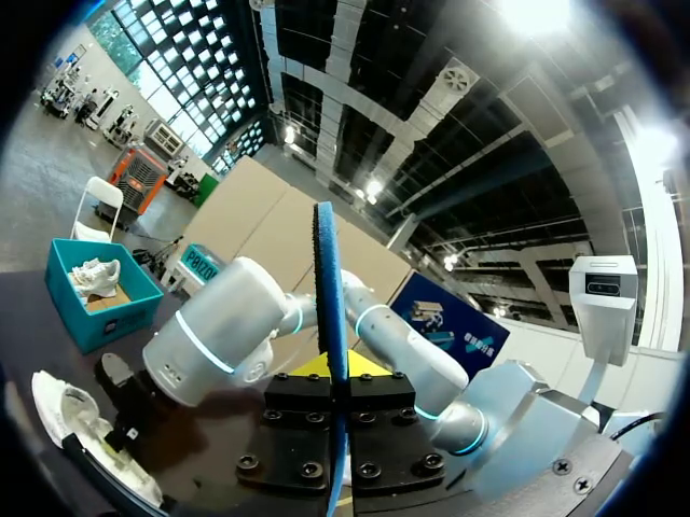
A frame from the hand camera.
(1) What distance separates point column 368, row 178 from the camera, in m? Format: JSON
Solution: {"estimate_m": 7.35}
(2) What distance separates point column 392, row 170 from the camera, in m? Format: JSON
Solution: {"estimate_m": 6.13}
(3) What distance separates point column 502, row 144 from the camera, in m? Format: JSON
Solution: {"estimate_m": 3.44}
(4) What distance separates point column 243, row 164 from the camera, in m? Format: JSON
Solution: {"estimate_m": 2.30}
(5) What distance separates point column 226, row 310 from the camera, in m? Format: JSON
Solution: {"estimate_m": 0.21}
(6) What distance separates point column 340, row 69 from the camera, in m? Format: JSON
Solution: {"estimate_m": 3.67}
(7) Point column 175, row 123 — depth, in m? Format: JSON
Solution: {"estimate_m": 4.62}
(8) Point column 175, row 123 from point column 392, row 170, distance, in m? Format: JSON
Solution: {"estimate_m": 7.06}
